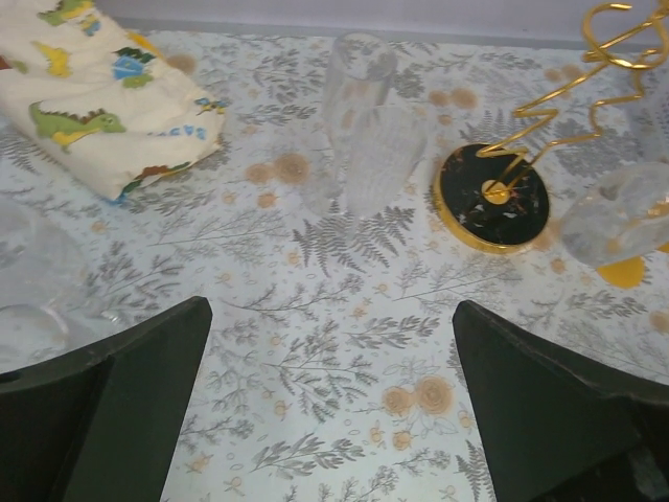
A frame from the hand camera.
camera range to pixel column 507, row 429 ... 0.10 m
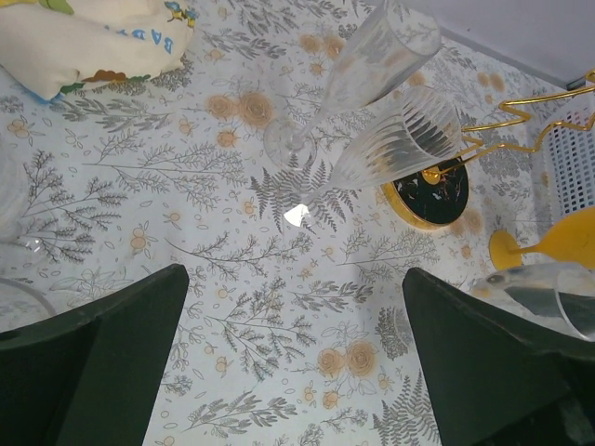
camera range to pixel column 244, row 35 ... 0.44 m
